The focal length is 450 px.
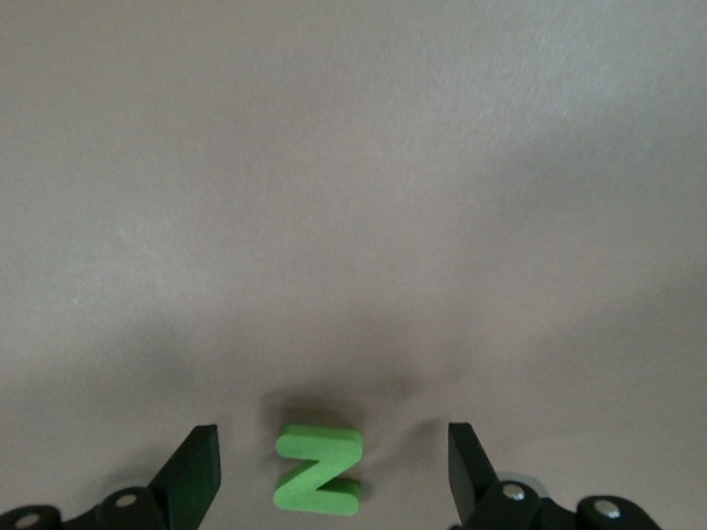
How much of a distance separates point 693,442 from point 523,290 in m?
0.084

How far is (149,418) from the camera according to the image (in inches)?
6.88

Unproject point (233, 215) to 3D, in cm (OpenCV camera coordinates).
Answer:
(-4.4, -1.8, 16.7)

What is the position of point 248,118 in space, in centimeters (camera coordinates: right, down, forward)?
(-3.7, -5.2, 16.4)

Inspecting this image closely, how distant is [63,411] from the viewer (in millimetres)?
177

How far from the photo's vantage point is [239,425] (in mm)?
173

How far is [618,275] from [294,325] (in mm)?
118

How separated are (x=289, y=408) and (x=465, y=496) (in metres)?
0.073

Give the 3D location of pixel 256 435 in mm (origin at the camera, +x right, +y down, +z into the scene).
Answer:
(-37, 65, 172)

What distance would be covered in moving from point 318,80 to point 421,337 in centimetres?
9.9

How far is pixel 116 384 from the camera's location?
175 millimetres

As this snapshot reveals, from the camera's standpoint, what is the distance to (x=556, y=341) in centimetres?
16.1

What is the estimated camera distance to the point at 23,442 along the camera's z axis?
7.06 inches

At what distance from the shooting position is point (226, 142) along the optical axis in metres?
0.165

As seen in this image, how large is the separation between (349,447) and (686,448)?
0.124m

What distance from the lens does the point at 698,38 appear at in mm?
151

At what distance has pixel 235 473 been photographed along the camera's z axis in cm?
17.4
